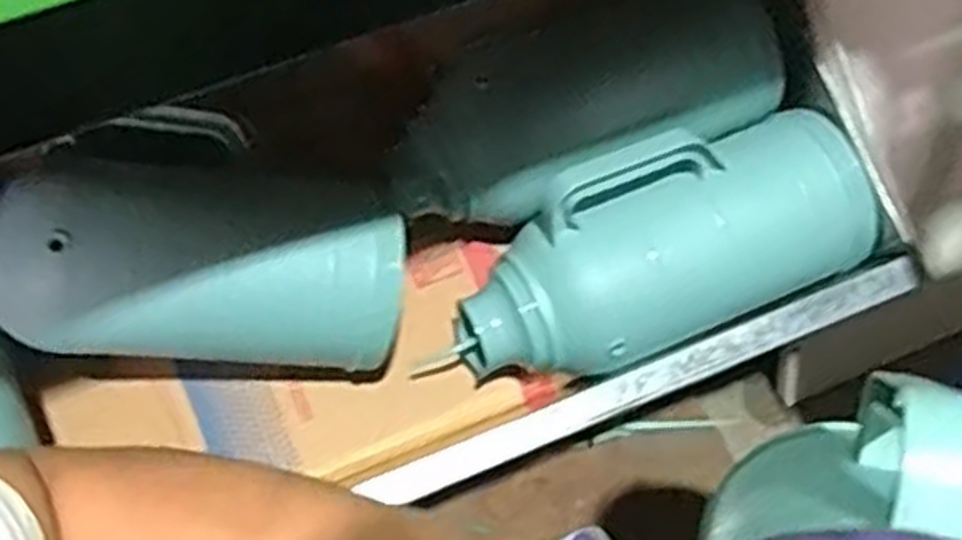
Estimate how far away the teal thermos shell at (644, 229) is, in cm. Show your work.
Edge pixels: (412, 371), (870, 181)
Actual span ≈ 41.9 cm
Span in the image = √((870 - 412)² + (371 - 181)²) = 496 px
Focal length ≈ 1010 px
Distance from the camera = focal length × actual span / span in the image = 1010 × 41.9 / 496 = 85.3 cm
